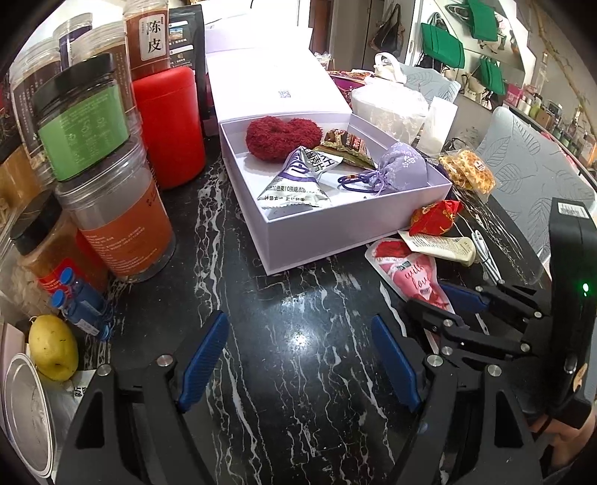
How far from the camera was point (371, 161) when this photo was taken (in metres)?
0.291

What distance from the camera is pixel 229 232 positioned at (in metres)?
0.220

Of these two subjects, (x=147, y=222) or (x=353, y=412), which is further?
(x=147, y=222)

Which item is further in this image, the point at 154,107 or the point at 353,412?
the point at 154,107

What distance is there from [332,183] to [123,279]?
25.9 centimetres

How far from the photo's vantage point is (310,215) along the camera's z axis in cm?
16.0

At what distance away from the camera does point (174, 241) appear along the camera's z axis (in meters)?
0.204

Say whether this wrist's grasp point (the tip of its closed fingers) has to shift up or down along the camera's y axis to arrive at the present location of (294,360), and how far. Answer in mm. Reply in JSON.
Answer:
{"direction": "down", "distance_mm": 41}

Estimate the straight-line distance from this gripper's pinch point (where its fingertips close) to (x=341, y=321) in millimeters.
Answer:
55

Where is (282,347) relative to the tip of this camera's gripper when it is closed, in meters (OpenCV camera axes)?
(-0.010, 0.033, 0.024)

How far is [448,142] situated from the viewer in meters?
1.542

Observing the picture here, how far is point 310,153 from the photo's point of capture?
0.231 meters

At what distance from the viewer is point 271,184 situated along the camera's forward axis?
0.200 meters

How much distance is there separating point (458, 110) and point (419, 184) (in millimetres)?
2326

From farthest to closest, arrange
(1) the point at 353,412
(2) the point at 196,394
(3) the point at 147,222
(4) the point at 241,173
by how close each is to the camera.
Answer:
(4) the point at 241,173, (3) the point at 147,222, (1) the point at 353,412, (2) the point at 196,394

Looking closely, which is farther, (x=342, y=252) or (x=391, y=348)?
(x=342, y=252)

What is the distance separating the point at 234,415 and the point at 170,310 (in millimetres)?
97

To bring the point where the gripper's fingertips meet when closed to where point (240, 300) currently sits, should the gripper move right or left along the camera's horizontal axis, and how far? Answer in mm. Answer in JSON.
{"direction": "left", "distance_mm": 45}

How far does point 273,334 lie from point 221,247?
96mm

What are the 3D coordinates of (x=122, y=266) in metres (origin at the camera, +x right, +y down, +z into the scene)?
(-0.149, 0.012, 0.153)

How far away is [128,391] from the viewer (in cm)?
5.5

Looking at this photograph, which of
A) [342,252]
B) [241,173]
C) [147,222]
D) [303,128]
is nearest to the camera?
[147,222]

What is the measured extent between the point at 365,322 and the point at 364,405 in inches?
2.61

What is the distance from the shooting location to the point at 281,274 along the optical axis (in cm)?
19.4

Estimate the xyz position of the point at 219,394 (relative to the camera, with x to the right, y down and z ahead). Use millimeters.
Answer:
(-53, 97, 128)

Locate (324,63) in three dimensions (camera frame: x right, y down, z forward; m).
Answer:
(0.101, -0.697, 0.626)

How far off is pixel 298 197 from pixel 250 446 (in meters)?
0.198
